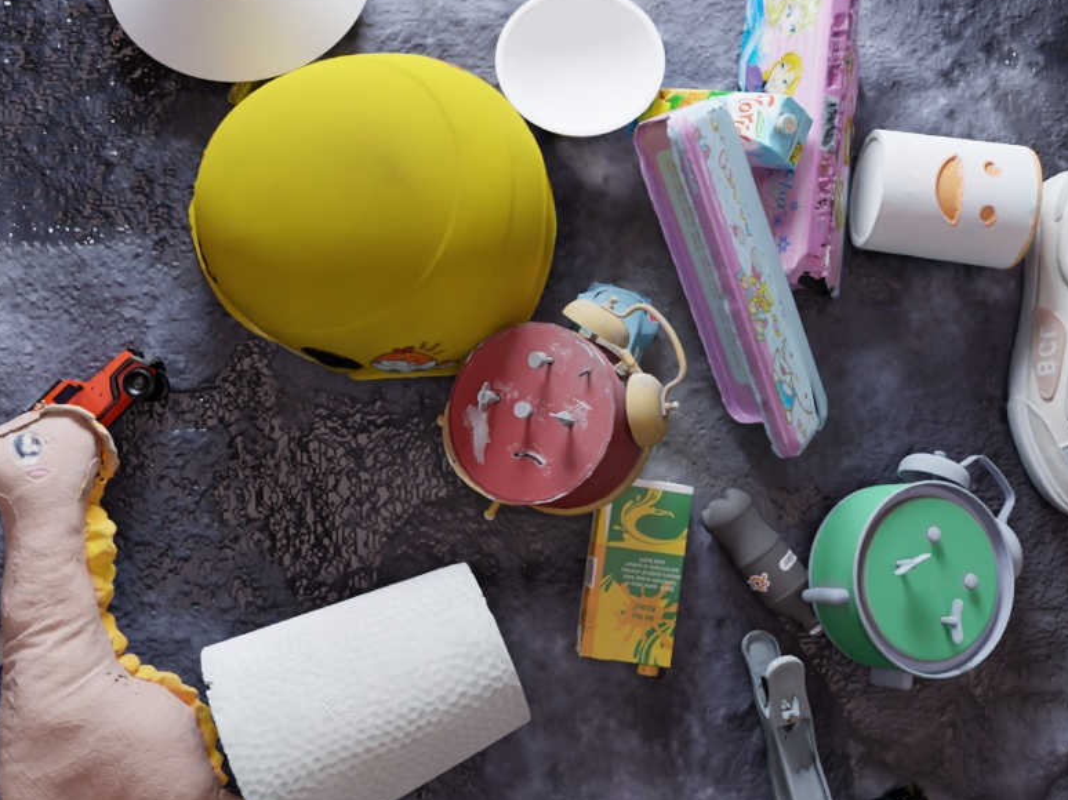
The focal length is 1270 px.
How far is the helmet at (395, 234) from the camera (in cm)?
77.5
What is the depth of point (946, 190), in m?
0.805
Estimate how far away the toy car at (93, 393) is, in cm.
78.8
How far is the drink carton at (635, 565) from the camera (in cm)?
82.1
